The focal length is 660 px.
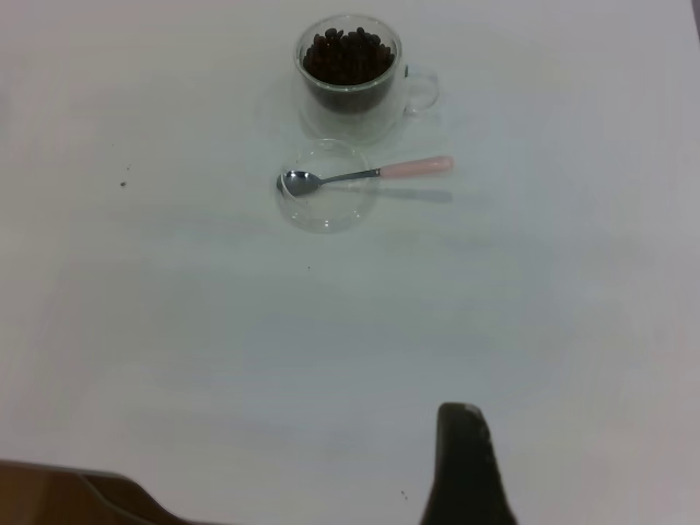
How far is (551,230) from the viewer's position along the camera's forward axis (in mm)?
539

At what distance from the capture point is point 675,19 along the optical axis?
2.115 feet

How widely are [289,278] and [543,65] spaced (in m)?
0.32

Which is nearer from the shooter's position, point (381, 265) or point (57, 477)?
point (57, 477)

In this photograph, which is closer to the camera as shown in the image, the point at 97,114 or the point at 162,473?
the point at 162,473

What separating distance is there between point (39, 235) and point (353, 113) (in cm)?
27.9

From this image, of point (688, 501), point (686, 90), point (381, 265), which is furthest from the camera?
point (686, 90)

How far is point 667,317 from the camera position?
1.641ft

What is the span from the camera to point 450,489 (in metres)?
0.09

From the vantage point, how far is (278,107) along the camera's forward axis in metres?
0.61

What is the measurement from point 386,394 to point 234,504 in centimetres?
12.8

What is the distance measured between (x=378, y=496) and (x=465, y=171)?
277 millimetres

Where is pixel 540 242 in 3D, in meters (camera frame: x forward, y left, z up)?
(0.534, -0.157, 0.021)

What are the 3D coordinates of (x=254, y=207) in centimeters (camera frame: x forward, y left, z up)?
(55.9, 7.6, 5.2)

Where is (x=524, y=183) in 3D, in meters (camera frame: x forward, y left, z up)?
(0.561, -0.151, 0.072)

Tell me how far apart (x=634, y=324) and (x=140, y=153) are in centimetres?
43.0

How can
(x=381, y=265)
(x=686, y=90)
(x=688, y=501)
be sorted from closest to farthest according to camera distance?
(x=688, y=501), (x=381, y=265), (x=686, y=90)

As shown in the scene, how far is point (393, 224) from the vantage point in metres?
0.55

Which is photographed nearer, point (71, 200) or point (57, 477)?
point (57, 477)

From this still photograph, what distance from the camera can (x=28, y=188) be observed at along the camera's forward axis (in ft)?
1.89

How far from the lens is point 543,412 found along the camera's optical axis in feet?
1.54

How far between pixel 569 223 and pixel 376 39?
0.22 meters

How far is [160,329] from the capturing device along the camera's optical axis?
509 mm
